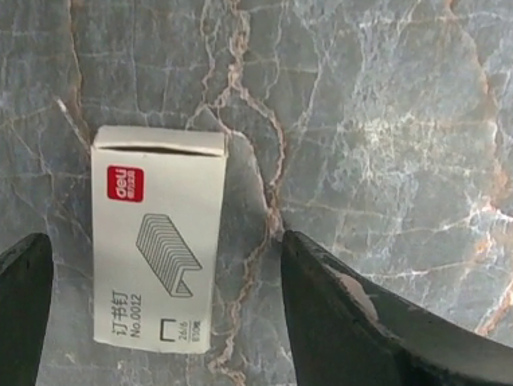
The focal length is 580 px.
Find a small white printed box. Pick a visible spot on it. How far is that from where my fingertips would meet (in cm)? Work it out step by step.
Where the fingertips would meet: at (164, 244), depth ≈ 14.9 cm
Small white printed box: at (157, 237), depth ≈ 13.5 cm
Ahead = object depth - fingertip depth = 13.5 - 14.9 = -1.4 cm
Right of the fingertips ≈ -0.1 cm
Down from the fingertips ≈ -0.3 cm
Straight-line distance = sqrt(ahead^2 + right^2 + down^2) = sqrt((-1.4)^2 + (-0.1)^2 + (-0.3)^2) = 1.4 cm
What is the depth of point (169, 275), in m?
0.139
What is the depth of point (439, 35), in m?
0.127
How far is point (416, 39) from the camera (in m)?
0.127
